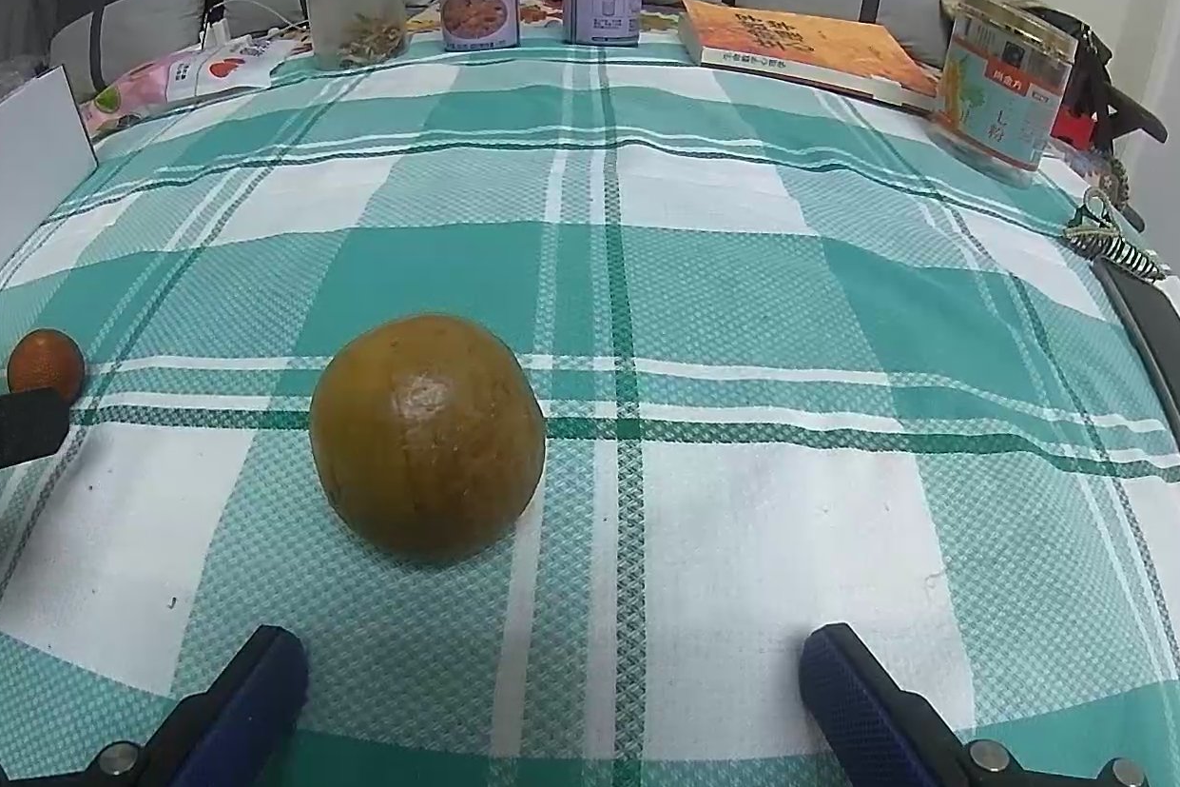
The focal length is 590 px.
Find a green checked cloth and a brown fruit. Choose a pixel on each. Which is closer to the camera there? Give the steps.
Green checked cloth: at (828, 376), depth ≈ 15.4 cm
Brown fruit: at (427, 427), depth ≈ 9.8 cm
Depths: 9.8 < 15.4
Closer: brown fruit
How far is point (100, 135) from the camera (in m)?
0.367
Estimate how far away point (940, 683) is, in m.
0.101
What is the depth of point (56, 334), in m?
0.147
